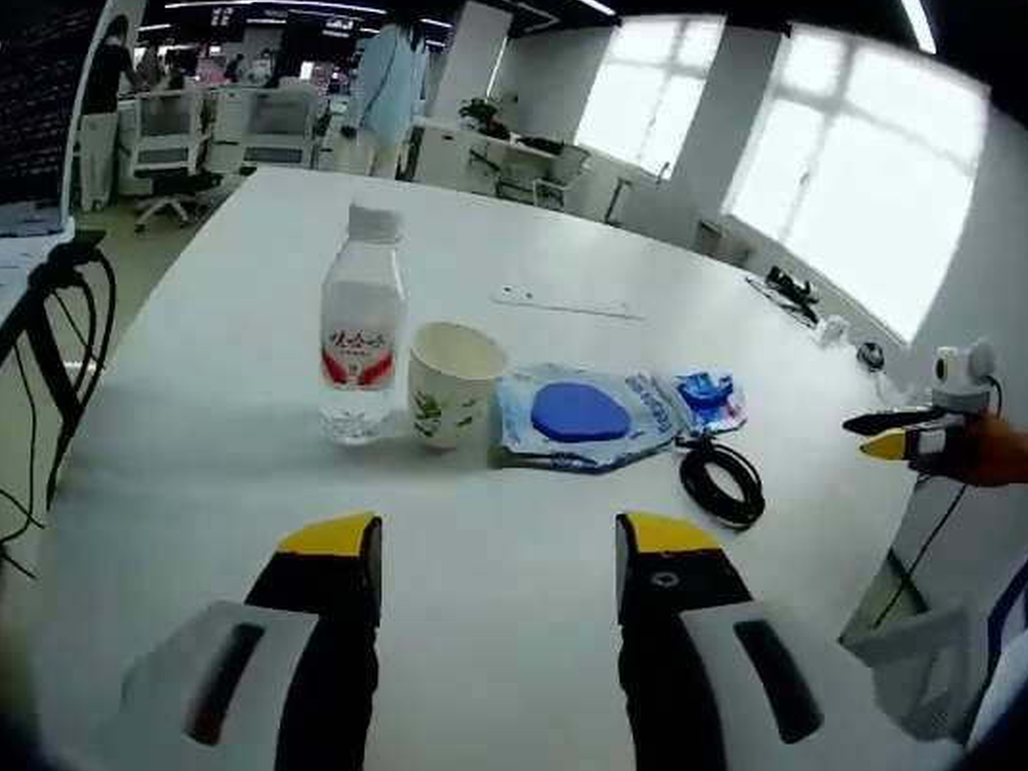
Between the paper cup and the pale blue wipes pack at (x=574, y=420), which one has the shorter length in reality? The paper cup.
What 3D move in camera directions (left/right, up/down, forward/back) takes the pale blue wipes pack at (x=574, y=420) to the position of the paper cup at (x=442, y=417)? (in inches) Left: 4.3 inches, up: 0.8 inches, back: 3.3 inches.
